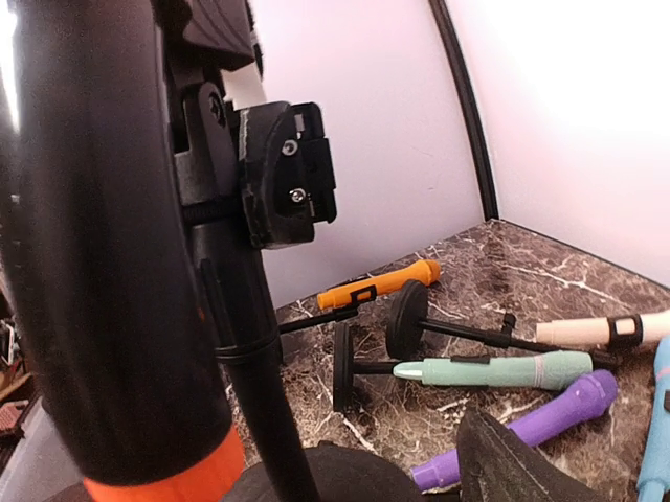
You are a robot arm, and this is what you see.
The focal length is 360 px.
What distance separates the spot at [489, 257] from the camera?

65.5 cm

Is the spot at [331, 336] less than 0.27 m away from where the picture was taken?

no

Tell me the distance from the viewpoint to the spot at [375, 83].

71.3 cm

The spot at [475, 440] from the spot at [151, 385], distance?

8.6 cm

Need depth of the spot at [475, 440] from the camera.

8.6 cm

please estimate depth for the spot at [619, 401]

27.7 cm

